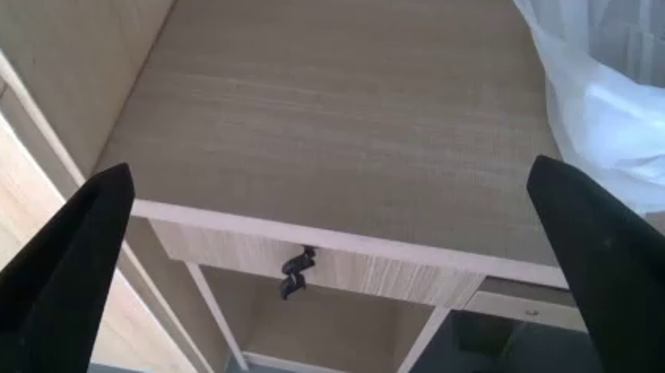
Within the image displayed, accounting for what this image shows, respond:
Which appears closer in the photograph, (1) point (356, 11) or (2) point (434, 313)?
(1) point (356, 11)

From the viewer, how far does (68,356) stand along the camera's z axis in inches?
3.50

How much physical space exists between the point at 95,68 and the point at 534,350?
0.952 metres

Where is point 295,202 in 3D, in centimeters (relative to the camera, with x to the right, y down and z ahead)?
(-2.8, 1.1, 37.9)

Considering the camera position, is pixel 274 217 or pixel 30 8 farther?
pixel 274 217

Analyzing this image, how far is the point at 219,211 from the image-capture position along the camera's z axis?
1.221 ft

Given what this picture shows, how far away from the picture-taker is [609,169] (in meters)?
0.361

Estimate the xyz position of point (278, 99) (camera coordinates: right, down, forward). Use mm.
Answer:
(-46, -72, 428)

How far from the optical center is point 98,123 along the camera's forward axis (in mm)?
384

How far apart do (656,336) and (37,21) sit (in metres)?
0.333

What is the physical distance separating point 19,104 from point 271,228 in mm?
186

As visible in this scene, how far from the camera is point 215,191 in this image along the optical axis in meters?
0.381

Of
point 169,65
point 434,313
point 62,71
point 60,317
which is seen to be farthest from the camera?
point 434,313

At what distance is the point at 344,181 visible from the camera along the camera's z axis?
1.278 ft

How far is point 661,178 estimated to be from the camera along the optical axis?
356 millimetres

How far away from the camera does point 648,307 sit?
0.300 feet

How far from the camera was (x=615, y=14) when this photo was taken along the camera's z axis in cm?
41.6

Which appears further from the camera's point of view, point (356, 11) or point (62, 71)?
point (356, 11)

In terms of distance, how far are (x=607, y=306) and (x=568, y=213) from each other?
0.88 inches

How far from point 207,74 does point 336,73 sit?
0.111 meters

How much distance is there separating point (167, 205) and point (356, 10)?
0.256m

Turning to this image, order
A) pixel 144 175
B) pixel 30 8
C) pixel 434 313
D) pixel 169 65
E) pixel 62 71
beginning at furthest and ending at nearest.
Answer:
pixel 434 313 → pixel 169 65 → pixel 144 175 → pixel 62 71 → pixel 30 8

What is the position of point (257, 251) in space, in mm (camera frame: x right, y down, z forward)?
(-64, 55, 436)
